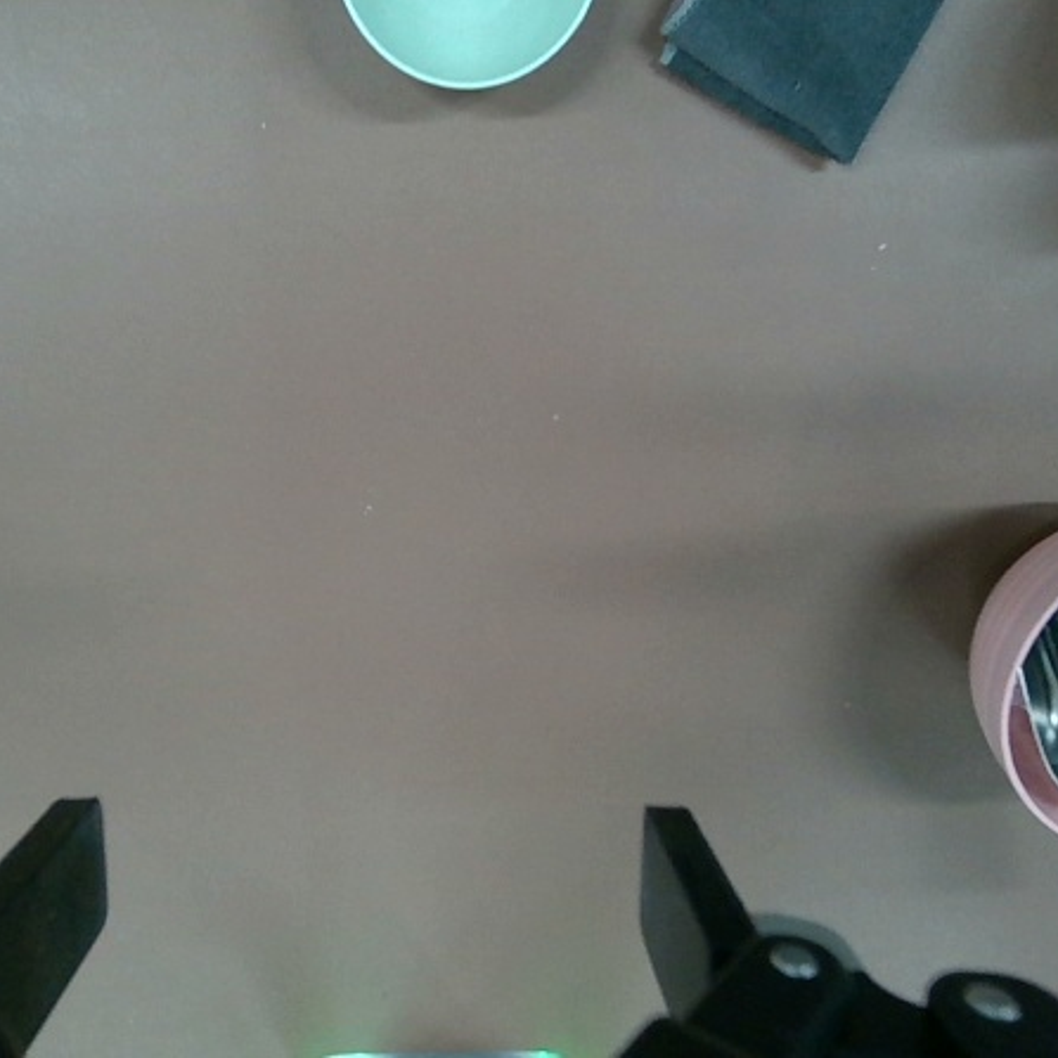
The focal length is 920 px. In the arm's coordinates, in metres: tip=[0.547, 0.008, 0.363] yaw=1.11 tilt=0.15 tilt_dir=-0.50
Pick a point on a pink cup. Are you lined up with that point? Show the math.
Pink cup: at (1054, 571)
Where the gripper would land: (418, 431)
Error right in the image ≈ 0.325 m
Error up in the image ≈ -0.064 m
Image right, in the arm's axes = (cos(yaw), sin(yaw)) = (cos(1.11), sin(1.11)) = (0.445, 0.896)
Image up, in the arm's axes = (-sin(yaw), cos(yaw)) = (-0.896, 0.445)
Move = error right × image right + error up × image up = 0.325 × (0.445, 0.896) + (-0.064) × (-0.896, 0.445) = (0.202, 0.263) m
Target = tip + move = (0.547, 0.008) + (0.202, 0.263) = (0.749, 0.271) m
Distance to move = √(0.202² + 0.263²) = 0.332 m
Lined up (within 0.02 m)? 0.332 ≥ 0.02, so no
